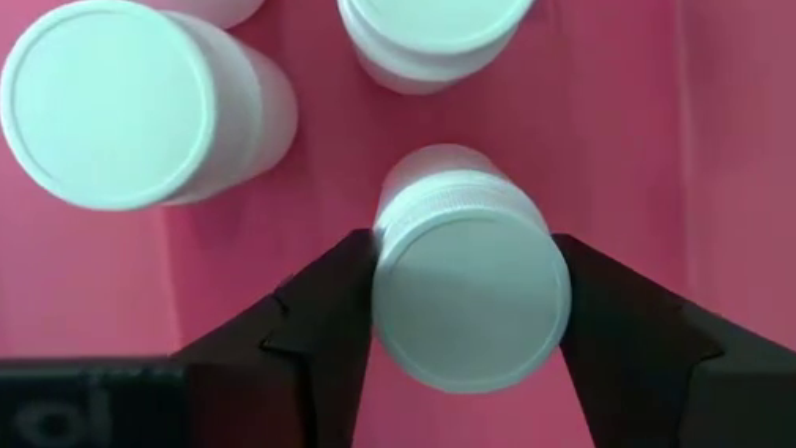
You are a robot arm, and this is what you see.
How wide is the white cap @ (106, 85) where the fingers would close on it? Just about 1.4 in.
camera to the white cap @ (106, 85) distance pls I'd estimate 3.3 in.
